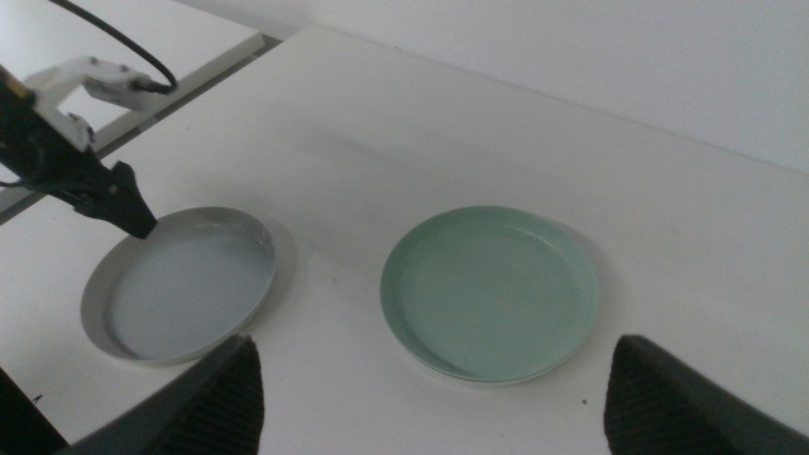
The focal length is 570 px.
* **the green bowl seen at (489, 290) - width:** 184 mm
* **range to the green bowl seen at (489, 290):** 509 mm
